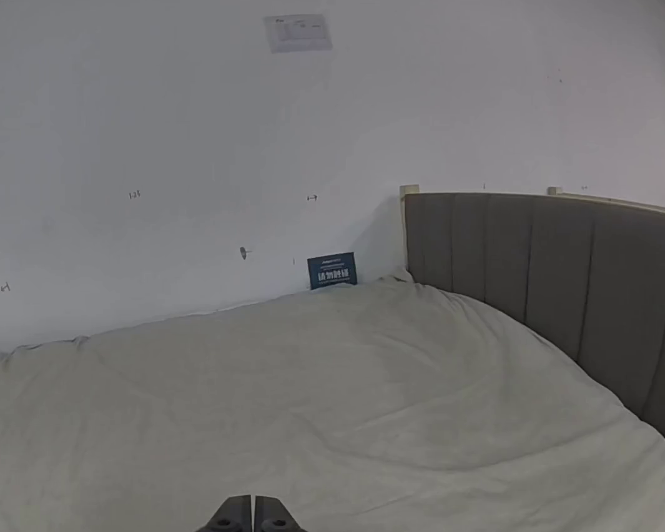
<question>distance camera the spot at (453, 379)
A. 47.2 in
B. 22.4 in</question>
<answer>B</answer>
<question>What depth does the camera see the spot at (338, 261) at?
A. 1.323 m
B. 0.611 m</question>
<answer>A</answer>
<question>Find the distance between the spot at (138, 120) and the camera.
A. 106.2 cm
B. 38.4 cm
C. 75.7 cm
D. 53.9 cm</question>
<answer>A</answer>
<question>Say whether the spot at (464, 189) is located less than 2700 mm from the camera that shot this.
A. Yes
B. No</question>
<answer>A</answer>
